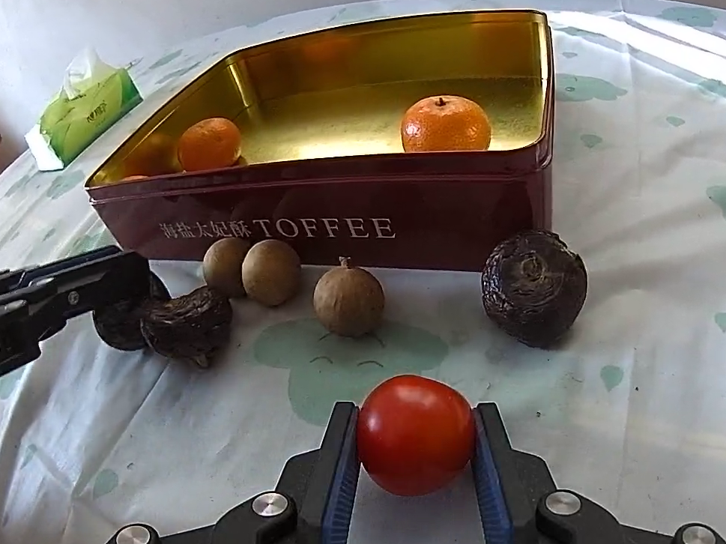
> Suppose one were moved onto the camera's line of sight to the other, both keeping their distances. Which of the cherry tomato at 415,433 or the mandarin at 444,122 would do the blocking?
the cherry tomato
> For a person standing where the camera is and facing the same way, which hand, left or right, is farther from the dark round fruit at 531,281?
left
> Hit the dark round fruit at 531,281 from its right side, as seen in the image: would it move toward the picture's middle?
yes
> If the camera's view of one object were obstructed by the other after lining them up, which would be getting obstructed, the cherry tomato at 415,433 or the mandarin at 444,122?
the mandarin
